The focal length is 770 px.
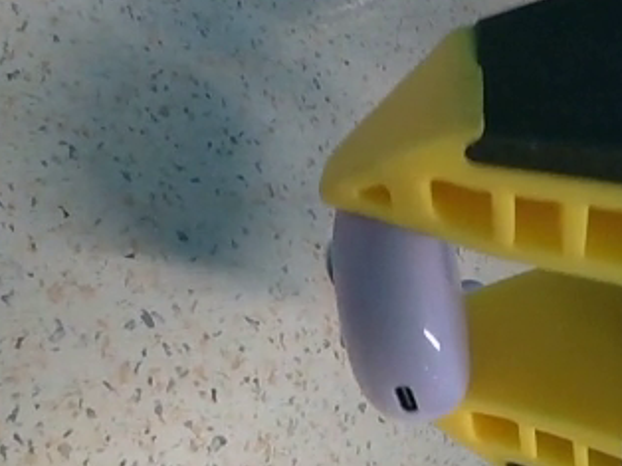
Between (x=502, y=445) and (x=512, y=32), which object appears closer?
(x=512, y=32)

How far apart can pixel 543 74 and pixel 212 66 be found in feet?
0.436

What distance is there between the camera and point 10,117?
0.554 ft

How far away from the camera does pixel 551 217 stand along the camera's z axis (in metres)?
0.122

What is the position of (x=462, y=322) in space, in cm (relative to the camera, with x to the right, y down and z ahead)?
(2.9, 1.7, 15.1)

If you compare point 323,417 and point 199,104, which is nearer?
point 199,104

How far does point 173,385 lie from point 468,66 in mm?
112

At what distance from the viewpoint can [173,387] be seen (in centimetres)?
19.5

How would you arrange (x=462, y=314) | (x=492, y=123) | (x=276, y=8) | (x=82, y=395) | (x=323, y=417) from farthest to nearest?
1. (x=276, y=8)
2. (x=323, y=417)
3. (x=82, y=395)
4. (x=462, y=314)
5. (x=492, y=123)

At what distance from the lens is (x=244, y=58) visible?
24.7 cm

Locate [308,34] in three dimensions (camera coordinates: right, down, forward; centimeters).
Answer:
(-0.1, -7.4, 28.3)

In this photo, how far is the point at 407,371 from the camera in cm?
14.5

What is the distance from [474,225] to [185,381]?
0.099 m

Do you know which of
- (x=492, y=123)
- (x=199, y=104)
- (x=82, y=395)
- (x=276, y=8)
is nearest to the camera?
(x=492, y=123)

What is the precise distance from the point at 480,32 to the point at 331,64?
16.3 cm

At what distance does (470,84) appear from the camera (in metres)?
0.124

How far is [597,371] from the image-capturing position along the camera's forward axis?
163 mm

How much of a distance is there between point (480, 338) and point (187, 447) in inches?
3.03

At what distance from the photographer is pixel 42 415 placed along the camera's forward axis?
6.39 inches

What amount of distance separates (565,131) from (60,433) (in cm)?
11.9

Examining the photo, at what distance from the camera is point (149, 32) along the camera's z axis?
0.212 meters

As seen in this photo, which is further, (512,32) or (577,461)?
(577,461)

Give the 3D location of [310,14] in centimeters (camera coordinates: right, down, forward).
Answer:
(0.0, -8.3, 28.7)
